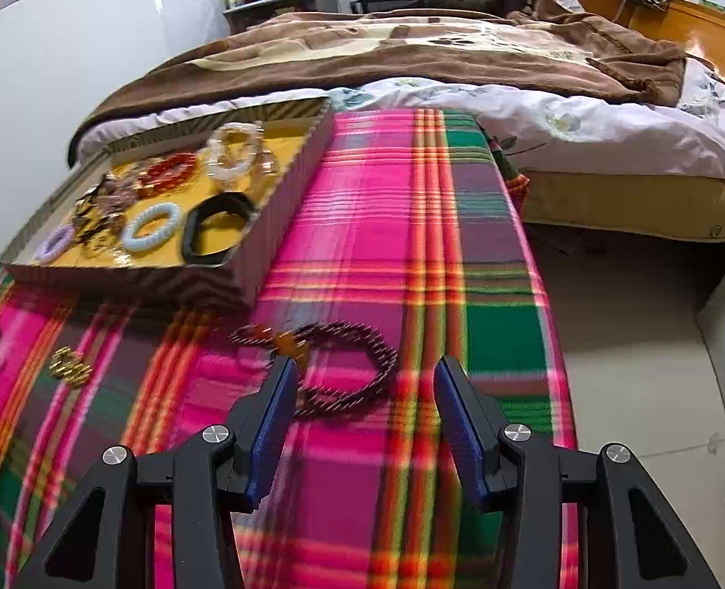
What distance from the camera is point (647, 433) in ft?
1.69

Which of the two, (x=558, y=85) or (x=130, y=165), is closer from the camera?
(x=130, y=165)

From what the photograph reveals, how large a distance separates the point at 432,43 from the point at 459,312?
1.00m

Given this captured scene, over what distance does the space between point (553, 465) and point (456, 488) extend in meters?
0.06

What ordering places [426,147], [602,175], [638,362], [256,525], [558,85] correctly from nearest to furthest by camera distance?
[256,525]
[426,147]
[602,175]
[558,85]
[638,362]

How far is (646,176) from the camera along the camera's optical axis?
1.545ft

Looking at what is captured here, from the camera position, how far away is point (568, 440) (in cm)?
11.7

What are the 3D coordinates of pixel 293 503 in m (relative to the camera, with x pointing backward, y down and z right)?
(-0.117, 0.081, -0.027)

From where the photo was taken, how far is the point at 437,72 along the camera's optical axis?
1.949 ft

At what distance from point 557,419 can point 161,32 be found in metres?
2.34

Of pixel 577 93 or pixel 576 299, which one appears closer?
pixel 577 93

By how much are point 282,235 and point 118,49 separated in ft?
6.27

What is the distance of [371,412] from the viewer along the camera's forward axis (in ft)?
0.46

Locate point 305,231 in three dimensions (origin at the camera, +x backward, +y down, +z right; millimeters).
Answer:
(-221, -40, -36)

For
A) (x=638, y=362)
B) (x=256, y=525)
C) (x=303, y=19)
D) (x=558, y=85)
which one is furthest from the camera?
(x=303, y=19)

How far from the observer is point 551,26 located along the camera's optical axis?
1036 millimetres

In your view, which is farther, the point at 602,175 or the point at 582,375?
the point at 582,375

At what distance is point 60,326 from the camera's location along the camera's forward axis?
19.2cm

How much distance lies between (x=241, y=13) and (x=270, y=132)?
102.91 inches

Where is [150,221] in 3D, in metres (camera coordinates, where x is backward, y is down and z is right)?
(-0.251, -0.058, -0.176)

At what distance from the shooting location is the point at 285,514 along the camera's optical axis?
11.5 cm

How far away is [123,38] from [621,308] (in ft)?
7.71

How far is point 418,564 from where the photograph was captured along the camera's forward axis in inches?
3.84
